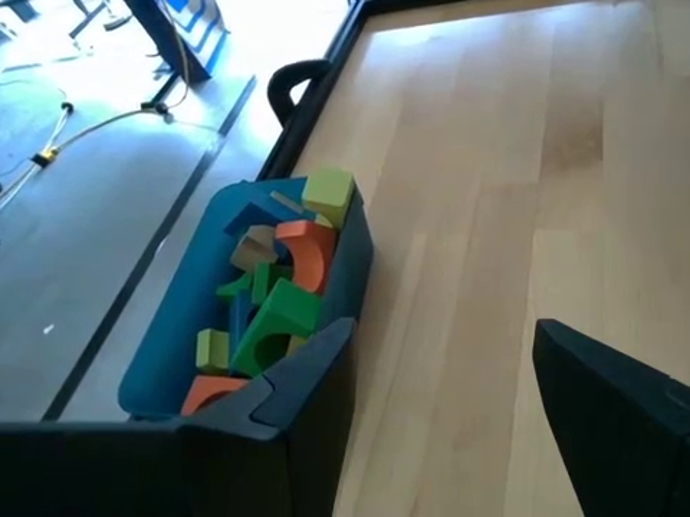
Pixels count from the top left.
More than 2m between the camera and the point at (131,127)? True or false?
True

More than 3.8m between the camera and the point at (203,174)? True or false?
False

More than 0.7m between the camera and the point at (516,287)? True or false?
False

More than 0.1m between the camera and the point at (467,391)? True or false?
True

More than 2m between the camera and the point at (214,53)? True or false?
True

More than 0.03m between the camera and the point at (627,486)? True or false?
True

